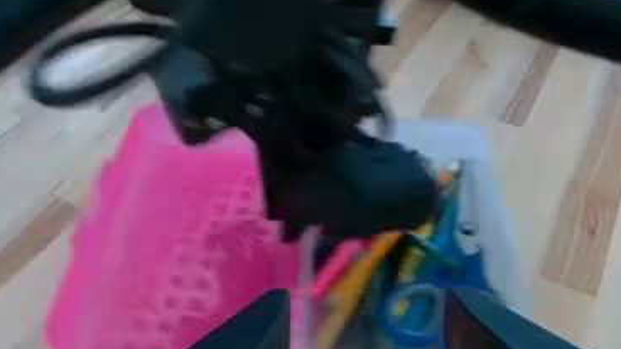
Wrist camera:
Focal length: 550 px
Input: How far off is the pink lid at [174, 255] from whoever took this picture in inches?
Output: around 14.9 inches
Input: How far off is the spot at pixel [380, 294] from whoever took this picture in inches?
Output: around 13.2 inches
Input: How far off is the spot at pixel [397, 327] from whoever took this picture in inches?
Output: around 12.7 inches
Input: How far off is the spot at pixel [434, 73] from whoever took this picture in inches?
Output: around 21.4 inches
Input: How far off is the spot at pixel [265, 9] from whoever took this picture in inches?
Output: around 7.6 inches
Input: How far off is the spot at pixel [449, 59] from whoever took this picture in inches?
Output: around 22.1 inches
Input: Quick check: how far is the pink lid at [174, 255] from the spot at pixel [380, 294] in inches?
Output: around 5.7 inches
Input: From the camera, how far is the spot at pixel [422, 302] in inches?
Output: around 13.0 inches
